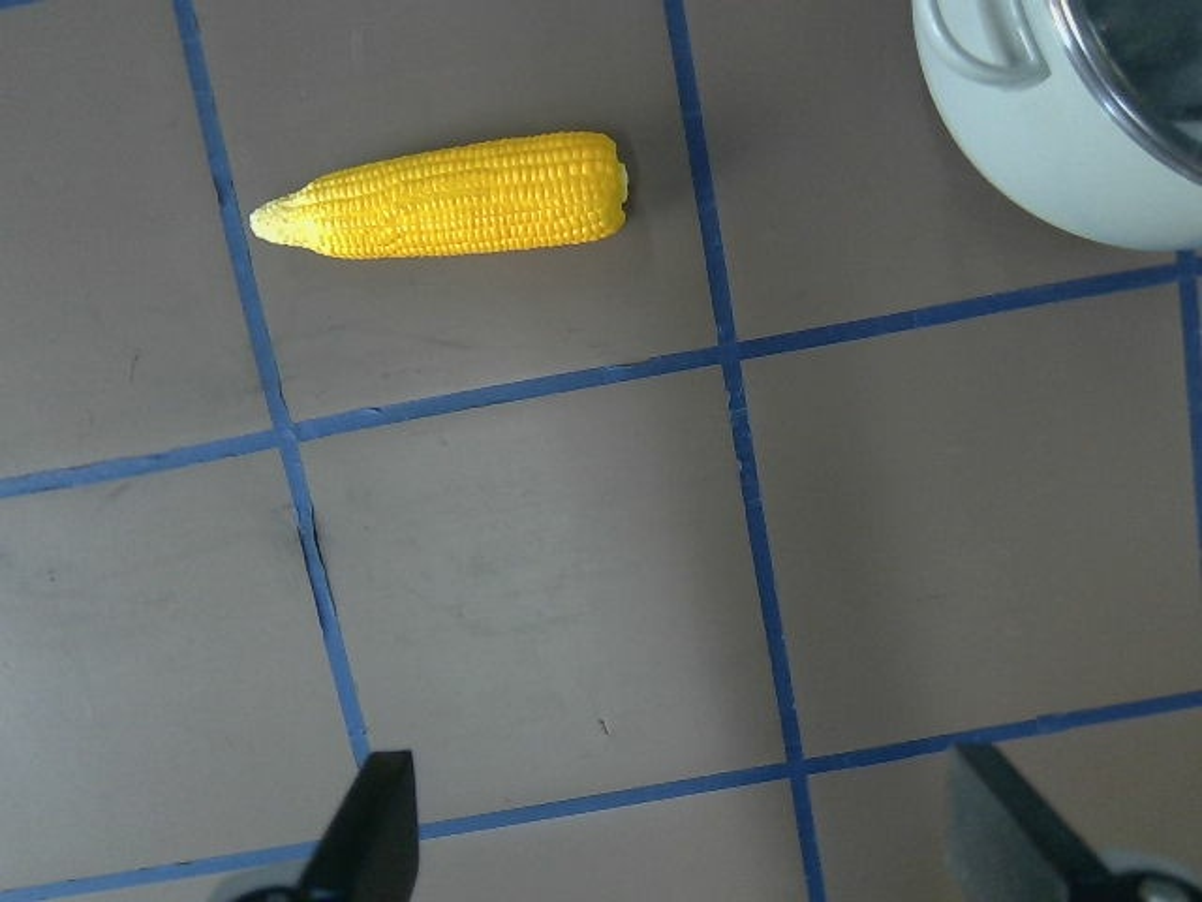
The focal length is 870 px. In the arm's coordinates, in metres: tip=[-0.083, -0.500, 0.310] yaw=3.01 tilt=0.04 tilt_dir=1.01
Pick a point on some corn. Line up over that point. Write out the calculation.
Corn: at (545, 188)
Where the gripper would land: (638, 478)
Gap right in the image ≈ -0.042 m
Gap up in the image ≈ 0.145 m
Image right, in the arm's axes = (cos(yaw), sin(yaw)) = (cos(3.01), sin(3.01)) = (-0.991, 0.131)
Image up, in the arm's axes = (-sin(yaw), cos(yaw)) = (-0.131, -0.991)
Move = gap right * image right + gap up * image up = -0.042 * (-0.991, 0.131) + 0.145 * (-0.131, -0.991) = (0.023, -0.149) m
New position = tip + move = (-0.083, -0.500) + (0.023, -0.149) = (-0.060, -0.649) m
Length of the move = sqrt(0.023^2 + (-0.149)^2) = 0.151 m
Lined up before moving (within 0.02 m)? 0.151 >= 0.02, so no
